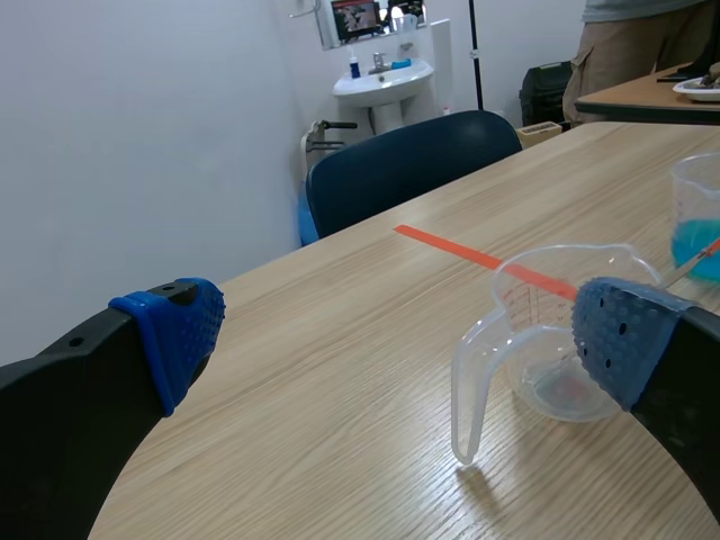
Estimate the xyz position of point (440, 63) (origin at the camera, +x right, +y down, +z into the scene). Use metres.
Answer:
(0.406, -1.131, 2.312)

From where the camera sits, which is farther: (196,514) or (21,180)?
(21,180)

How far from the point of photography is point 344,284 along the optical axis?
19.32 inches

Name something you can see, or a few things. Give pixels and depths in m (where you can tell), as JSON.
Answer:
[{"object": "clear cup", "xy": [540, 339]}, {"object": "blue cup", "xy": [700, 219], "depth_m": 0.352}]

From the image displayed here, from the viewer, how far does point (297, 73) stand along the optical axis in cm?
244.9

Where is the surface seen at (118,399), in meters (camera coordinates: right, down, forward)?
(-0.045, 0.022, 0.080)

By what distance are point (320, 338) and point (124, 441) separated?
331 mm

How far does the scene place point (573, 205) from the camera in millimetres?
550

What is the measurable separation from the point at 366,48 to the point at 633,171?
2285mm

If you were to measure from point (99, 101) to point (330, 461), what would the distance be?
2.885 ft

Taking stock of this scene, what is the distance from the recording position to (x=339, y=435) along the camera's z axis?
0.31 m

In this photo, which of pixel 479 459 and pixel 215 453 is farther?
pixel 215 453

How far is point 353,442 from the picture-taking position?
0.30 meters

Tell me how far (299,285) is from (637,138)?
1.975 feet

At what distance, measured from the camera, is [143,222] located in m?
0.91

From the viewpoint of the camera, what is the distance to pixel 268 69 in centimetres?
197.0

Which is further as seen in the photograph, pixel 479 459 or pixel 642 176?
pixel 642 176

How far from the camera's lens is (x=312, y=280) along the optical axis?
1.685ft
